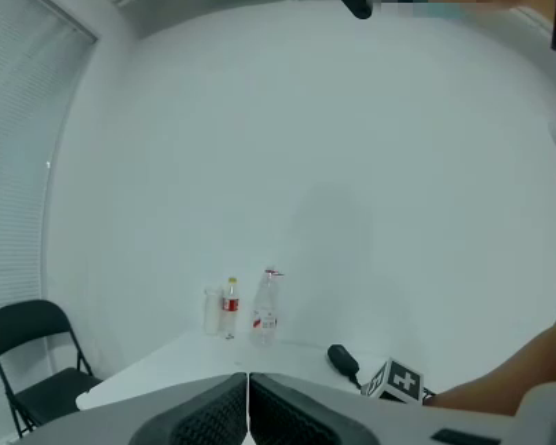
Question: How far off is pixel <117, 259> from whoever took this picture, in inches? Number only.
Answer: 34.9

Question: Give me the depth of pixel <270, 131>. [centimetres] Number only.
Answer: 90.2

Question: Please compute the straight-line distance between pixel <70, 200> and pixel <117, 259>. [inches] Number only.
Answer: 18.8

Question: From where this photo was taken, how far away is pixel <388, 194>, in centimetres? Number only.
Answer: 79.4

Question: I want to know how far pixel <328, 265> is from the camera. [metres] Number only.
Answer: 0.771

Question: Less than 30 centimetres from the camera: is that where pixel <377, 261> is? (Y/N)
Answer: N

